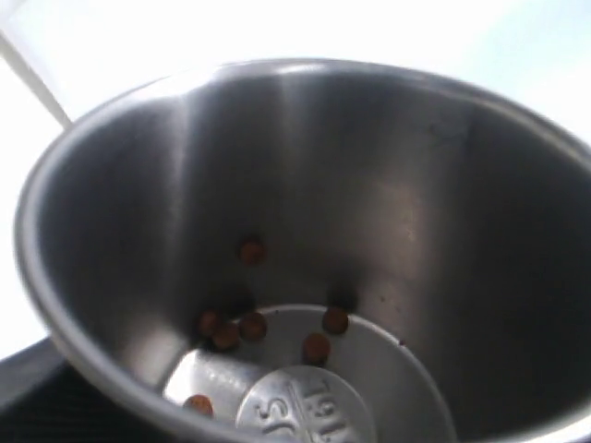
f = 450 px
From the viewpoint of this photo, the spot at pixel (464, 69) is 38.5 centimeters away.
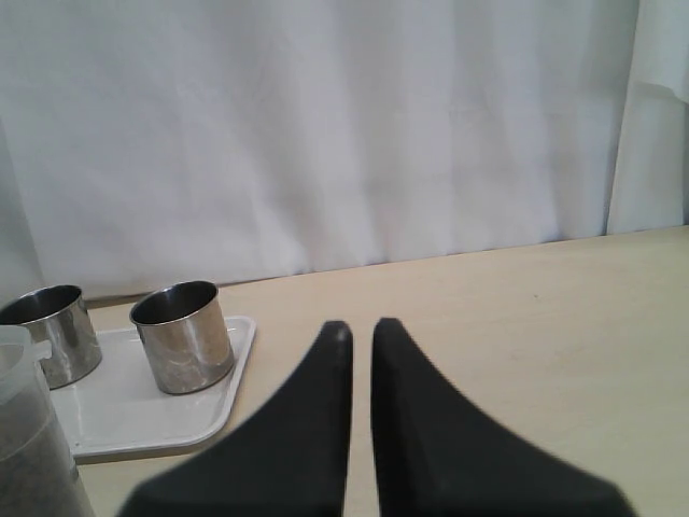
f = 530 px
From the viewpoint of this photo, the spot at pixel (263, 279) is 73.4 centimeters away.
